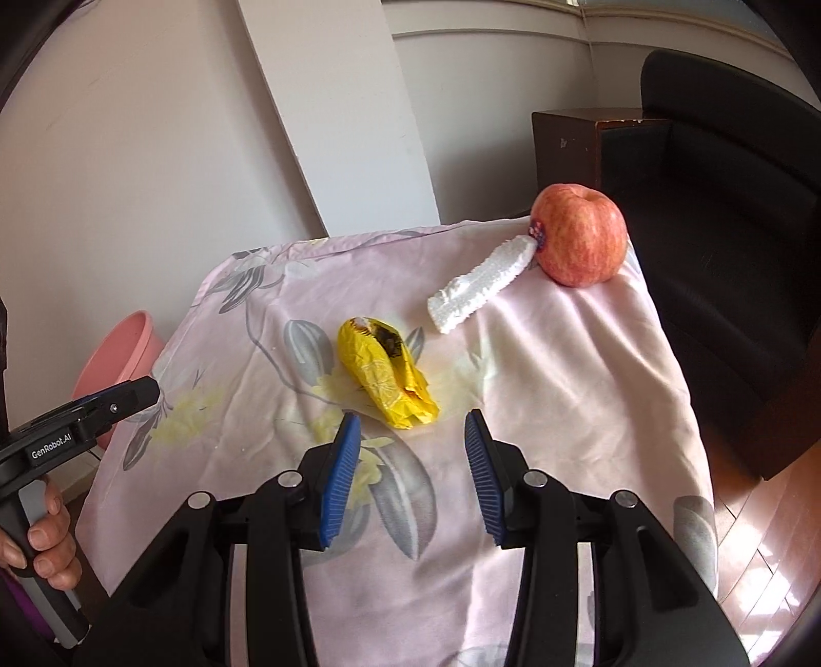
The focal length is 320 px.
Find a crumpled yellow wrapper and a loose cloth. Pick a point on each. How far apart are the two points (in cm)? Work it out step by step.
Crumpled yellow wrapper: pixel (386, 375), depth ≈ 18.5 cm
Loose cloth: pixel (565, 359), depth ≈ 18.6 cm
Offset across the image ≈ 11.3 cm
Depth offset = 18.6 - 18.5 = 0.1 cm
Straight-line distance = sqrt(offset across the image^2 + depth offset^2) = sqrt(11.3^2 + 0.1^2) = 11.3 cm
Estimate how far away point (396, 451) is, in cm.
17.4
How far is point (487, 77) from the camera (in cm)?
76.0
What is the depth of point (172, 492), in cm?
17.5
